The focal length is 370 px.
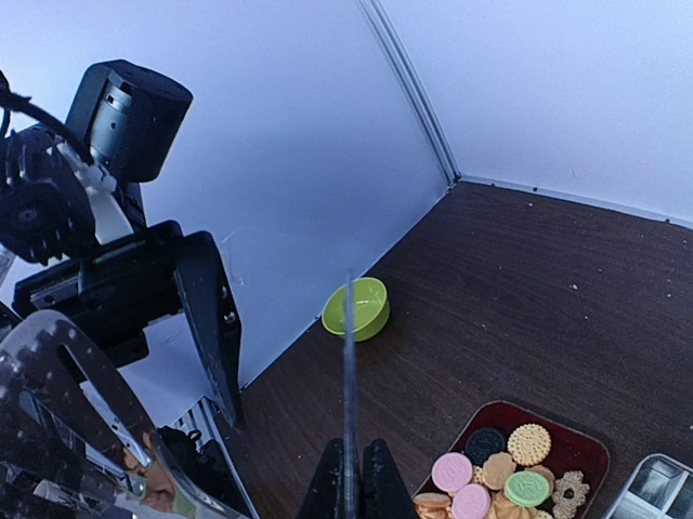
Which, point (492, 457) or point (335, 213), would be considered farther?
point (335, 213)

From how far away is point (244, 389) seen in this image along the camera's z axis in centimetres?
63.3

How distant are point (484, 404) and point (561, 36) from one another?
0.50 m

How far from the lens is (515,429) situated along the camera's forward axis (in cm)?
34.6

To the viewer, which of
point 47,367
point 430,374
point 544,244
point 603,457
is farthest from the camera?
point 544,244

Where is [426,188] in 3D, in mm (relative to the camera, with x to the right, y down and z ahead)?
(166, -152, 802)

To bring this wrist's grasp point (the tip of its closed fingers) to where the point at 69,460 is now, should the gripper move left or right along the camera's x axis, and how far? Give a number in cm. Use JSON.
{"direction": "left", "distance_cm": 12.9}

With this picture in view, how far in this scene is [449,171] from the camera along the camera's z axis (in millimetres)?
807

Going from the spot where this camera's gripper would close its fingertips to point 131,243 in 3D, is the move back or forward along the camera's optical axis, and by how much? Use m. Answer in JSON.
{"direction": "forward", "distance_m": 0.063}

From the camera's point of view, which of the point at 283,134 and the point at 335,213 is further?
the point at 335,213

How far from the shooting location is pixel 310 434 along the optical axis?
0.48m

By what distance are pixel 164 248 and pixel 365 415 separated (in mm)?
396

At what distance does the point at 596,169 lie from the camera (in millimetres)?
505

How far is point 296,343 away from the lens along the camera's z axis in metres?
0.65

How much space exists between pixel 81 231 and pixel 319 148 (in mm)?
562

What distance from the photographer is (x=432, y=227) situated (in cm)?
70.2

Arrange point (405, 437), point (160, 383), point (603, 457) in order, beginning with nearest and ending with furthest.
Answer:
point (603, 457) → point (405, 437) → point (160, 383)

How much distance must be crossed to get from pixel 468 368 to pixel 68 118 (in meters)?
0.48

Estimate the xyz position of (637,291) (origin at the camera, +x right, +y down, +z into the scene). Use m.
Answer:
(0.375, 0.046, 0.380)

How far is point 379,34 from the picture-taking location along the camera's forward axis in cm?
63.6

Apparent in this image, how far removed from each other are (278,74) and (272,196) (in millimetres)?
216

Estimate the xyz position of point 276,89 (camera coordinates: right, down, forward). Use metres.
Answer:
(-0.128, -0.286, 0.574)

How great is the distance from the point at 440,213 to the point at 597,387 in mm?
470

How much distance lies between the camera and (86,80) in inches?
6.26

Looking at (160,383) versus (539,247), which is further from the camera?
(160,383)

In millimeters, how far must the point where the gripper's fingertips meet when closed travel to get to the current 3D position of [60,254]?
141

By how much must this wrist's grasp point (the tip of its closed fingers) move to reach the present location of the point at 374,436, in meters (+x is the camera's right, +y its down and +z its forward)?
(0.027, 0.178, 0.344)
